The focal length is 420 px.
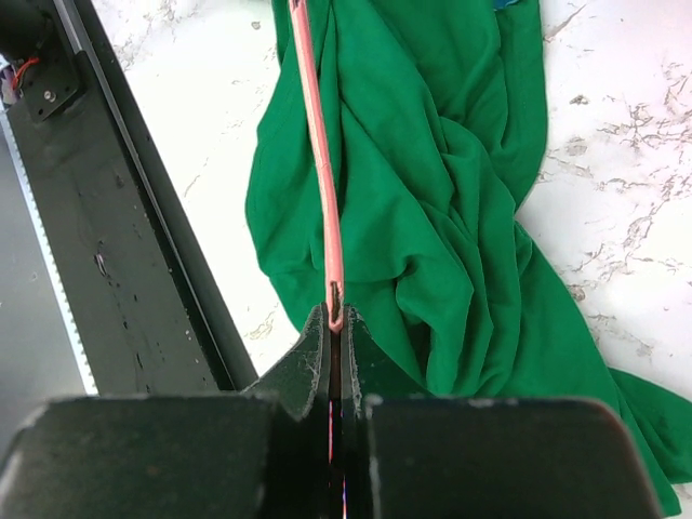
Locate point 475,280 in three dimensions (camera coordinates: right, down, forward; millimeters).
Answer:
(74, 11, 239)

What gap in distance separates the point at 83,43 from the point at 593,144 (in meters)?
0.496

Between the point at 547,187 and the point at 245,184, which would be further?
the point at 245,184

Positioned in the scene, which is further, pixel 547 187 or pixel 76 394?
pixel 76 394

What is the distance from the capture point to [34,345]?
40.8cm

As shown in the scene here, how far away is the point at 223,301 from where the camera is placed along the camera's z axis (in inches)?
13.90

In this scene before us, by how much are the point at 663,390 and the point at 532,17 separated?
0.252 metres

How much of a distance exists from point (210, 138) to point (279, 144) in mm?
98

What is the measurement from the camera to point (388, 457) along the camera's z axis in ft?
0.105

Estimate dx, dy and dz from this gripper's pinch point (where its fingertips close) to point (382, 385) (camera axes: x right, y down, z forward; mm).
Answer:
(9, 4, -67)

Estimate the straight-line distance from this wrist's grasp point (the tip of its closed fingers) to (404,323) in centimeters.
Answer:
11.4

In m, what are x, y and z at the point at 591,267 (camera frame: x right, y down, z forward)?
(0.157, 0.004, 0.266)

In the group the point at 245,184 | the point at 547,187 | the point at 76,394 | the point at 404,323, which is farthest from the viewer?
the point at 76,394

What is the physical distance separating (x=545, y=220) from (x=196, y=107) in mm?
311

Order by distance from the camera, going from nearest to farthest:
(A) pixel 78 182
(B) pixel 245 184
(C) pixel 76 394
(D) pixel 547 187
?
(D) pixel 547 187, (B) pixel 245 184, (C) pixel 76 394, (A) pixel 78 182

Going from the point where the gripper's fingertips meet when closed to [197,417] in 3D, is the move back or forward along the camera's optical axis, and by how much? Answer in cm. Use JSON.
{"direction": "back", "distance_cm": 11.6}

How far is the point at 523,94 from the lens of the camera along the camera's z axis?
0.286m

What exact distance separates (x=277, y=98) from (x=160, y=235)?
0.542ft

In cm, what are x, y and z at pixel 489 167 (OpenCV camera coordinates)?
(8.7, -5.6, 25.2)

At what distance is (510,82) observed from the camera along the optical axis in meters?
0.287

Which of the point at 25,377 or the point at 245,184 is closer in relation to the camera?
the point at 245,184

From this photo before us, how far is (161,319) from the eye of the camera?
366 mm

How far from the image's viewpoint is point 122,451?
3.2cm

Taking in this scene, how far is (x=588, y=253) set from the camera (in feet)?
0.878

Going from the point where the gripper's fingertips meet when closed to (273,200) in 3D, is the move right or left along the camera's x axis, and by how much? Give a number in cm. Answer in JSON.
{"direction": "left", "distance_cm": 5.0}

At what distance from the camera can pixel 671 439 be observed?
235 mm

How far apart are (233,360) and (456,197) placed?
218 millimetres
